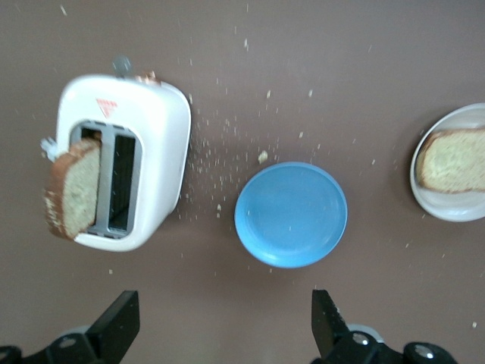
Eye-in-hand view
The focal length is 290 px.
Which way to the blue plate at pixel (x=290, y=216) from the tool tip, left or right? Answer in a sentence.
Aligning the TCP with the blue plate at pixel (x=290, y=216) requires a shift to the right.
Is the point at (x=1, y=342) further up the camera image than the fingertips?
No.
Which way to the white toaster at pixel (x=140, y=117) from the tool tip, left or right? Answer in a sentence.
Aligning the TCP with the white toaster at pixel (x=140, y=117) requires a shift to the left.
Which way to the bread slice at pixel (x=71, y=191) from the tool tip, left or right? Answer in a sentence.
Aligning the TCP with the bread slice at pixel (x=71, y=191) requires a shift to the left.
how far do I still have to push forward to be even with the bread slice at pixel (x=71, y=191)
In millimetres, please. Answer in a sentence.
Ignoring sideways offset, the bread slice at pixel (x=71, y=191) is ahead of the fingertips along the tool axis by 152 millimetres.
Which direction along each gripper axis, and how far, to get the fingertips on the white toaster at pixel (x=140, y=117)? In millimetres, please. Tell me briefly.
Move 111 millimetres left, 125 millimetres up and 186 millimetres forward.
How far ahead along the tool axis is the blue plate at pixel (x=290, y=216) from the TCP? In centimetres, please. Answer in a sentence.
The fingertips would draw even with the blue plate at pixel (x=290, y=216) after a forward move of 37.3 centimetres.
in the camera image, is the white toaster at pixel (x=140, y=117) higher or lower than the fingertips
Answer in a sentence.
In the camera image, the white toaster at pixel (x=140, y=117) appears higher than the fingertips.
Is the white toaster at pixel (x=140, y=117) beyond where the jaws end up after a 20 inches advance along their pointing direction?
no
